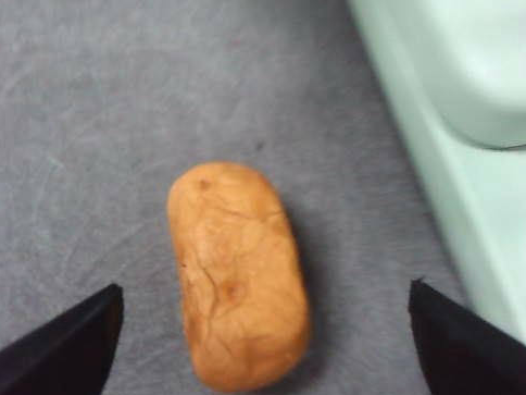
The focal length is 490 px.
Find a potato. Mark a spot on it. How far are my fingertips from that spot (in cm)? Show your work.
Where the fingertips would meet: at (270, 299), depth ≈ 12.3 cm
Potato: at (238, 274), depth ≈ 18.2 cm
Forward = object depth - fingertip depth = 18.2 - 12.3 = 5.9 cm
Right of the fingertips ≈ -1.1 cm
Down from the fingertips ≈ 0.5 cm
Total distance = sqrt(forward^2 + right^2 + down^2) = sqrt(5.9^2 + (-1.1)^2 + 0.5^2) = 6.0 cm
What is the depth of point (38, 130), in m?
0.251
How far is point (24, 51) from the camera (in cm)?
27.0
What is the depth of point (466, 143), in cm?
20.2
